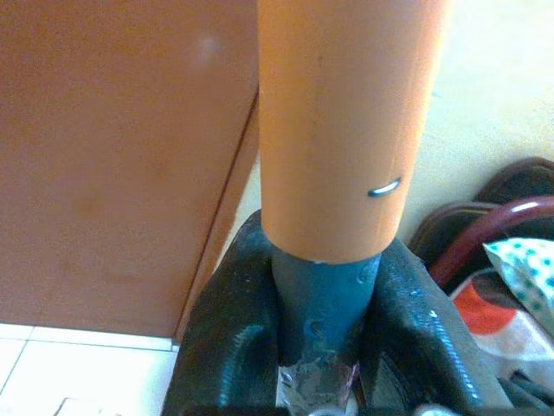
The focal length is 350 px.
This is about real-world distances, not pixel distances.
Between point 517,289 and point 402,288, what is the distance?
0.69 meters

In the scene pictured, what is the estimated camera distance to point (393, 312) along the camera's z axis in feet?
0.20

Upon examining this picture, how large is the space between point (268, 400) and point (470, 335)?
38mm

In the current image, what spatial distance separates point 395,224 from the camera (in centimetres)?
6.2

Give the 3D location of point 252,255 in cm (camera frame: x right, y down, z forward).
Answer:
(-0.6, 0.9, 7.0)

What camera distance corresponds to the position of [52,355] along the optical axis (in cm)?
82.9

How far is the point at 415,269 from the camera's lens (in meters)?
0.07

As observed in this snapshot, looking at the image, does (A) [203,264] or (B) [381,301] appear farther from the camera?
(A) [203,264]

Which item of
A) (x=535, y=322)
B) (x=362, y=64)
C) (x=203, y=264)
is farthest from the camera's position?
(x=203, y=264)

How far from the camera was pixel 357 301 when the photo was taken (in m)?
0.07

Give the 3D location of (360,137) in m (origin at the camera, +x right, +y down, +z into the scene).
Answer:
(0.014, -0.012, 0.061)

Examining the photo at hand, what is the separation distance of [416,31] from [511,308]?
75.1 centimetres

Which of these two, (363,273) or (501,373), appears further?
(501,373)

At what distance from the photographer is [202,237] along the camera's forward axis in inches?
29.83

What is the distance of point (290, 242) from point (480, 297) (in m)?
0.75

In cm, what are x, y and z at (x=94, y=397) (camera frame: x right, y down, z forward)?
(-42.1, 43.0, 79.4)

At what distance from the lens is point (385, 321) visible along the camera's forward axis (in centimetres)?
6.2

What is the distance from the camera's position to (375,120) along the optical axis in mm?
61

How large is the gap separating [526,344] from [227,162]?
63.9 centimetres

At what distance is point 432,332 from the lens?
0.06 meters

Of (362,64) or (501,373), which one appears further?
(501,373)

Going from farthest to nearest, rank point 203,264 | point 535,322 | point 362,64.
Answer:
point 203,264
point 535,322
point 362,64

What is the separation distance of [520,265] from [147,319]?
827mm
